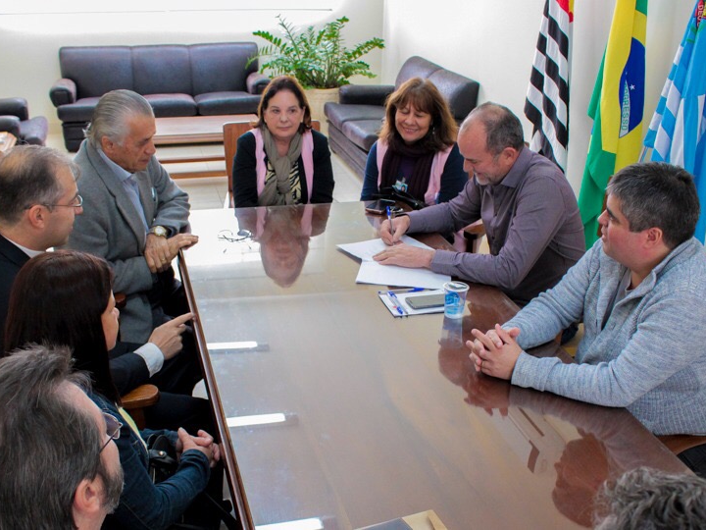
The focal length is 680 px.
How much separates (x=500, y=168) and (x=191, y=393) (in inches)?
54.8

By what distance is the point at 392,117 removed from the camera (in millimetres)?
3186

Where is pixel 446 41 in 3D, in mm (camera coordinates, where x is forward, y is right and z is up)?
(6105, 844, 2010)

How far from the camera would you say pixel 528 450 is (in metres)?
1.43

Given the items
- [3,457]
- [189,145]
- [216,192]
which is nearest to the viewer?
[3,457]

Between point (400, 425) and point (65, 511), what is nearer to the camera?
point (65, 511)

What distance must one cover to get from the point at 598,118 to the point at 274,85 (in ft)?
5.86

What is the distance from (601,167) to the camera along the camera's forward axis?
364cm

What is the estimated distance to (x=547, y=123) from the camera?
161 inches

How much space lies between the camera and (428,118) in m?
3.09

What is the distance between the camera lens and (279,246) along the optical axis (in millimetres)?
2562

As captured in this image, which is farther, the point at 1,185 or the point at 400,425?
the point at 1,185

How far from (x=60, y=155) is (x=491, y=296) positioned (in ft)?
4.76

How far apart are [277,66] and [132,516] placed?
6544 millimetres

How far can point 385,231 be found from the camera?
2583mm

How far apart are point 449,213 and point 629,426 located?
4.57 feet

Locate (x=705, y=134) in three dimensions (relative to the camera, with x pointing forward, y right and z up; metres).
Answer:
(3.12, 1.63, 0.60)

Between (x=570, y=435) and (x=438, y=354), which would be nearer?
(x=570, y=435)

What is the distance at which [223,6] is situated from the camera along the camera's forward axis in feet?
25.1

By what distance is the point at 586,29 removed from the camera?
4.06 meters

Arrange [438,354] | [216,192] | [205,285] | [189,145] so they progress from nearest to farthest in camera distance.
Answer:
[438,354], [205,285], [216,192], [189,145]

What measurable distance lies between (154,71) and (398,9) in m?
2.73

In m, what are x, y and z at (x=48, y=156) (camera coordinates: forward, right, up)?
(2.12, -0.95, 0.34)
